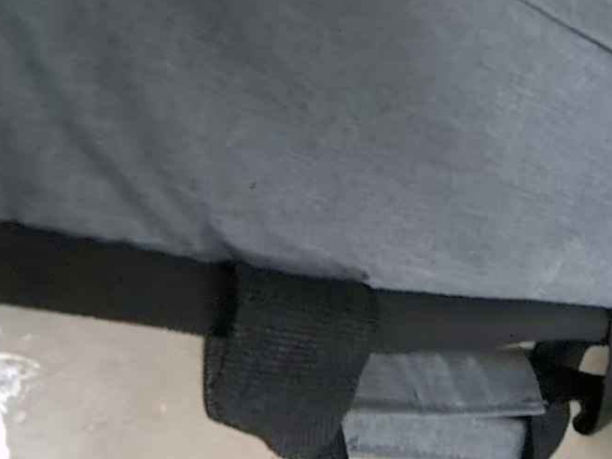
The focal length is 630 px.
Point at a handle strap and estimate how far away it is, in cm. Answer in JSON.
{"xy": [285, 376], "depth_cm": 12.8}
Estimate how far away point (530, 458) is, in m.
0.21
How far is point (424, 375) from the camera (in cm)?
17.6
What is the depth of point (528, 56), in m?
0.15
